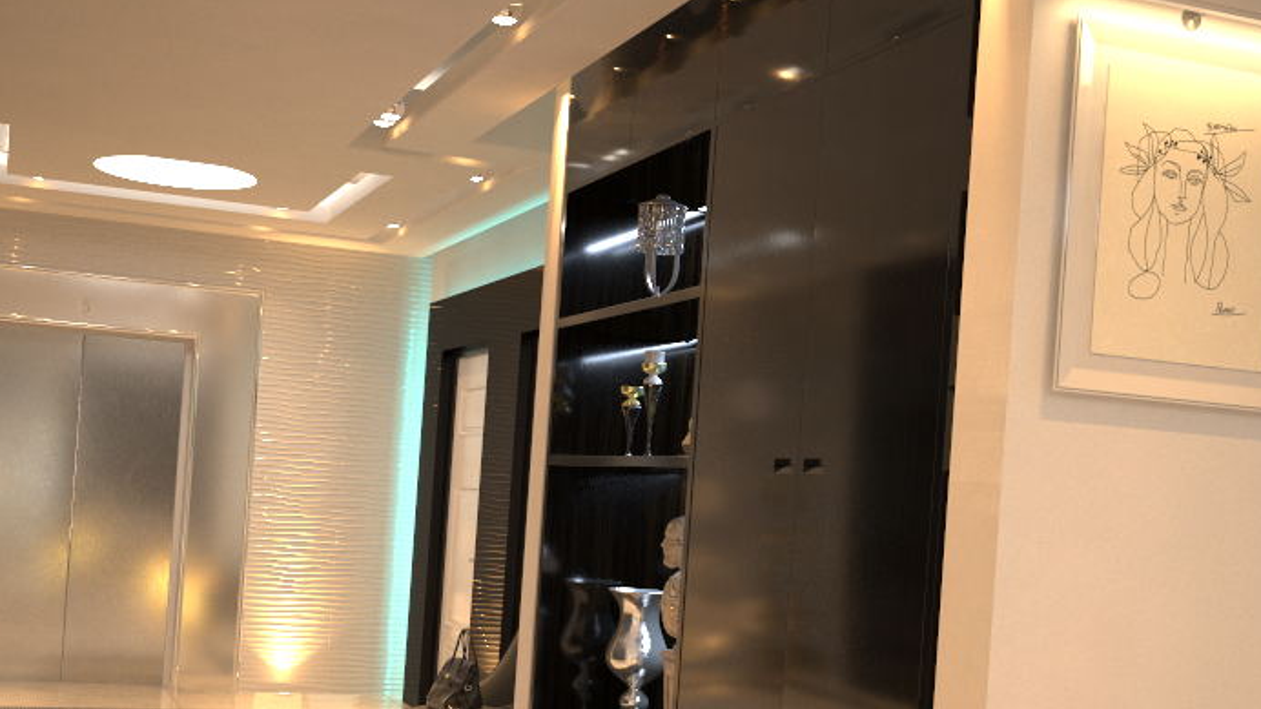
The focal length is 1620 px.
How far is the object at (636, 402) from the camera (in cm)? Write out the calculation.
Opposite edges: (649, 349), (630, 456)
Physical size ≈ 35.6 cm
Apparent size = sqrt((649 - 630)^2 + (456 - 349)^2) = 109 px
Depth = focal length * physical size / apparent size = 1620 * 35.6 / 109 = 529.1 cm
